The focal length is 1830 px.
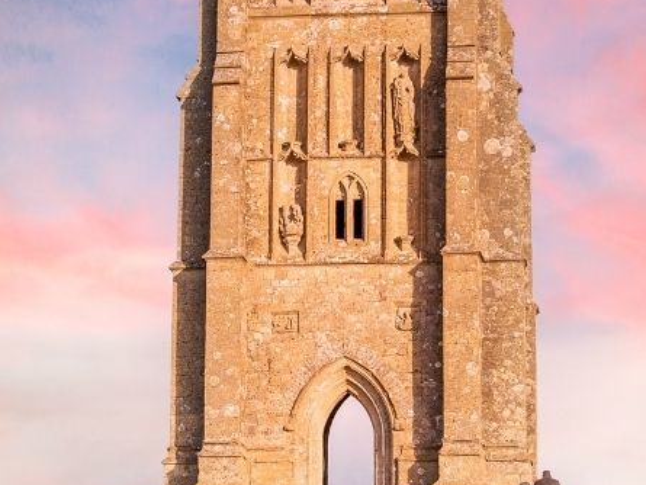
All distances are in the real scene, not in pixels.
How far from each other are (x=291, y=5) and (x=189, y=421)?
11.4 meters

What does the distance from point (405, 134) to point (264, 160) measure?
378 cm

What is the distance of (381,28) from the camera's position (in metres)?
49.0

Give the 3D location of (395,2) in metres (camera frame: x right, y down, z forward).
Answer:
(1.94, -6.44, 48.99)

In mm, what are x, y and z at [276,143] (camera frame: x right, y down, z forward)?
(-1229, -2633, 48539)

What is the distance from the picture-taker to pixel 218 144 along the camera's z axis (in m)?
47.8

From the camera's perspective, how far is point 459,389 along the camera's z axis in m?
45.8

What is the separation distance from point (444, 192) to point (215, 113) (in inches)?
249

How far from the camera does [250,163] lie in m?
48.4

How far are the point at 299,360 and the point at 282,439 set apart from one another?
2.05m

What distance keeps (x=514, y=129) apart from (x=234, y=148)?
290 inches

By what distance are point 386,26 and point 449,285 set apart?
7.45 metres

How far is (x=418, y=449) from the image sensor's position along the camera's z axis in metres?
46.2

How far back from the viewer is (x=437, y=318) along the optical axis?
46.9 metres

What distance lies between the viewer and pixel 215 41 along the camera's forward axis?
162 feet

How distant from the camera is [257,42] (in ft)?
161

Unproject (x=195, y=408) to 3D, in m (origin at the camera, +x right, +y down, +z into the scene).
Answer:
(-3.28, 4.27, 47.44)

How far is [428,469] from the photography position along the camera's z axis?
151 ft
